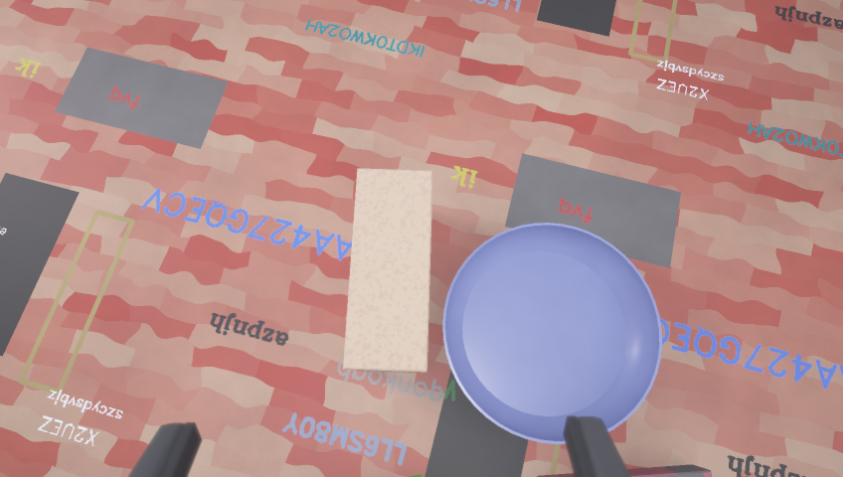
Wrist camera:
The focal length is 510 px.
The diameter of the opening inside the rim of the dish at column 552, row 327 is 5.2 in.
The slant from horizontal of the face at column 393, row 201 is 0°.
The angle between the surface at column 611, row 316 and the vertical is 90°.
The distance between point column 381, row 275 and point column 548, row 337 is 5.1 in.
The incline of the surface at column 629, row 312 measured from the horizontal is 42°.
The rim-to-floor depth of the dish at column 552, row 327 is 0.8 in.
